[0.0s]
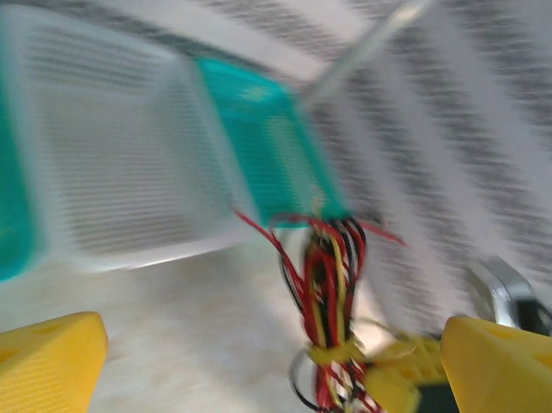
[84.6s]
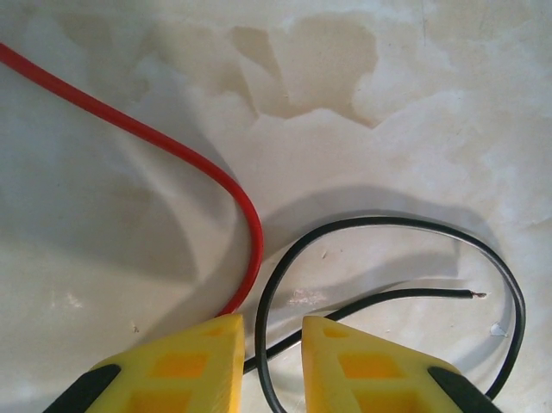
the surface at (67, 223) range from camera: 8.0 centimetres.
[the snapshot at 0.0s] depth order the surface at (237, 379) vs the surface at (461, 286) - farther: The surface at (461, 286).
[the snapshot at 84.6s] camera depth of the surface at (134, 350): 7.0 centimetres.
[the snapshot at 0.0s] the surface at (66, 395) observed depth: 7.8 centimetres.
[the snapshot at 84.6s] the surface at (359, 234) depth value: 10.5 centimetres.
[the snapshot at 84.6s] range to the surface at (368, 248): 10.7 centimetres.
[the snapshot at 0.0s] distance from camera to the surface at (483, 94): 67.2 centimetres.
